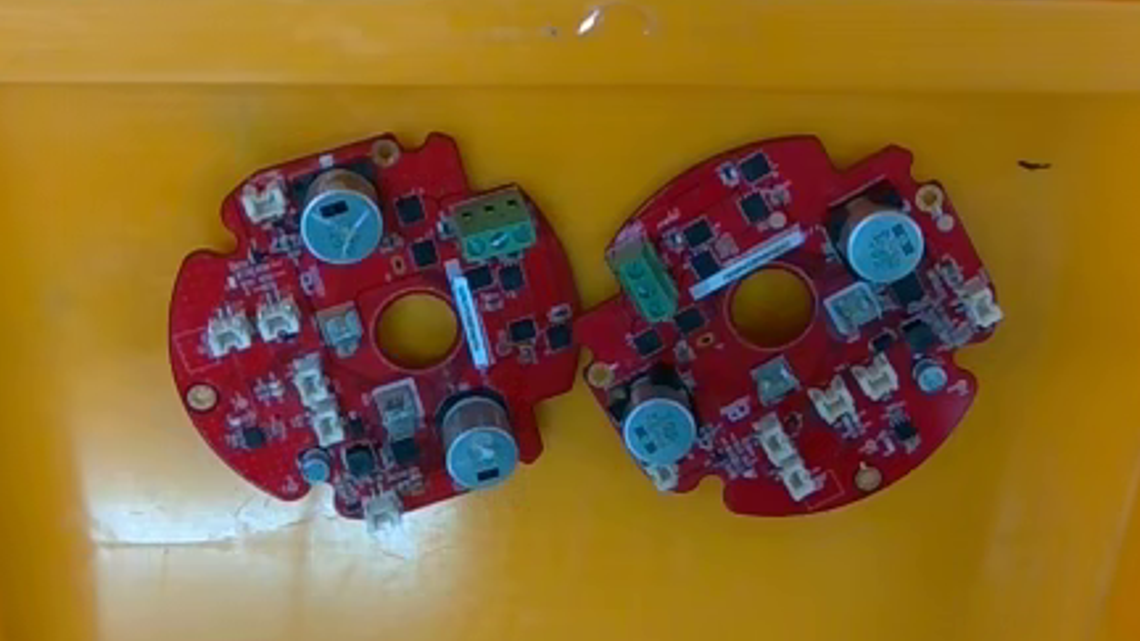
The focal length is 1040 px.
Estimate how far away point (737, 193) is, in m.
0.23
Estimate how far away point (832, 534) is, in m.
0.28
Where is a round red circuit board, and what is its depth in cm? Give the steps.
Pixel: (890, 278)
Edge pixels: (613, 420), (965, 233)
Span in pixels = √((965 − 613)² + (420 − 233)²) = 399 px
Real span ≈ 9.0 cm
Depth = focal length × real span / span in pixels = 1040 × 9.0 / 399 = 23.5 cm
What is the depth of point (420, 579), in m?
0.27
